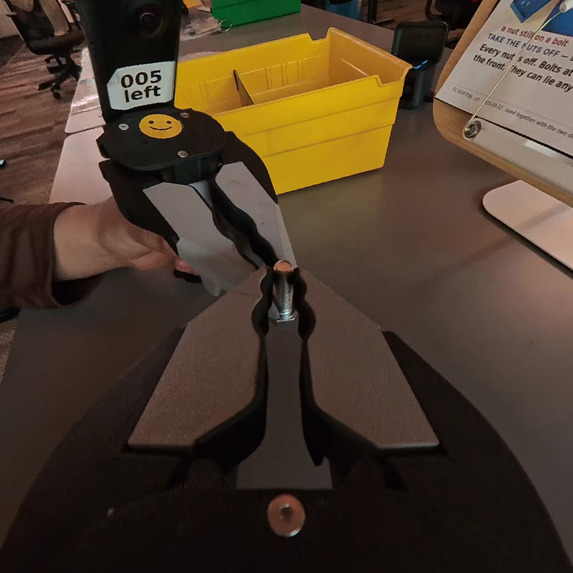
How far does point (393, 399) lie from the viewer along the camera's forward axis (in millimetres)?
73

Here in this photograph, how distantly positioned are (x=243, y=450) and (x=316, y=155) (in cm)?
33.0

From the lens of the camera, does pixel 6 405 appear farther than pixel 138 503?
Yes

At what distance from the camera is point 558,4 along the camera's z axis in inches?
8.23

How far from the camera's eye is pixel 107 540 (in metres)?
0.045

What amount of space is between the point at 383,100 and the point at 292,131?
0.094m

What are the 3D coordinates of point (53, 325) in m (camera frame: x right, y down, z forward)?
(-0.210, 0.035, 0.278)

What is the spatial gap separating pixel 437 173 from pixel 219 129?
0.877 feet

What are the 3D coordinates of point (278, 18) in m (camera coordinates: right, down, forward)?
(-0.029, -0.858, 1.044)

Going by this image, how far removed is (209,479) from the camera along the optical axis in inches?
2.20

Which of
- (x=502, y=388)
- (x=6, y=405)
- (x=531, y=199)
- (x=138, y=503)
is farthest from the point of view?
(x=531, y=199)

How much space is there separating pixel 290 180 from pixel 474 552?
0.354 meters

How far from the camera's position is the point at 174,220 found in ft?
0.551

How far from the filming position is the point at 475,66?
0.809ft

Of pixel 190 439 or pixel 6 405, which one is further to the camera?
pixel 6 405

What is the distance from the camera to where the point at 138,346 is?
9.99 inches

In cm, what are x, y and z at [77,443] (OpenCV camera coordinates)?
(-4.3, 3.2, 6.2)

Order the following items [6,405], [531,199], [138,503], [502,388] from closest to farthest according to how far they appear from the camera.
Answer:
1. [138,503]
2. [502,388]
3. [6,405]
4. [531,199]

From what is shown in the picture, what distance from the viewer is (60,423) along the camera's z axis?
0.710 ft

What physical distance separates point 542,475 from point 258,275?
0.188m

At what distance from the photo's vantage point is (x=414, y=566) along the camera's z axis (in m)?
0.043

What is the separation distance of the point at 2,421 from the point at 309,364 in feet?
0.872

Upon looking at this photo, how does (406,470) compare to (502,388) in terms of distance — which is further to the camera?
(502,388)
